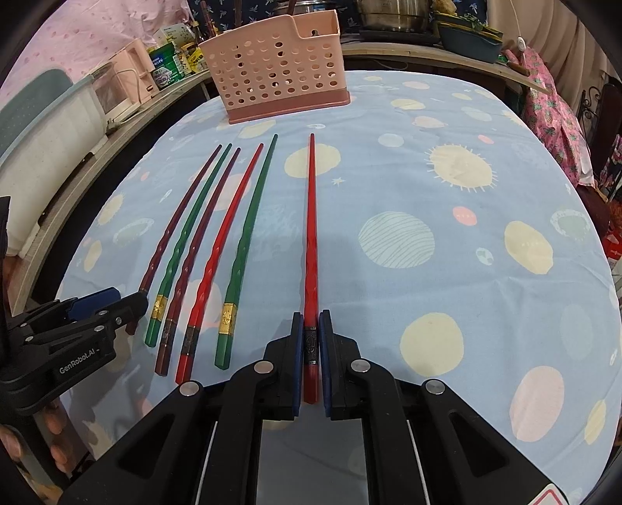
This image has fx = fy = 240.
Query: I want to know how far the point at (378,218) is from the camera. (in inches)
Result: Roughly 6.3 in from the viewpoint.
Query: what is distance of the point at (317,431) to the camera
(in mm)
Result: The point at (317,431) sits about 97 mm away.
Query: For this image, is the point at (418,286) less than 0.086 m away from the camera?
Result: No.
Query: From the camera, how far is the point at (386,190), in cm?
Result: Somewhere near 17.2 cm.
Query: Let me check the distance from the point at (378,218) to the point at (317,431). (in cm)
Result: roughly 13.6 cm
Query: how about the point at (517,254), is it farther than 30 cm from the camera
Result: No.
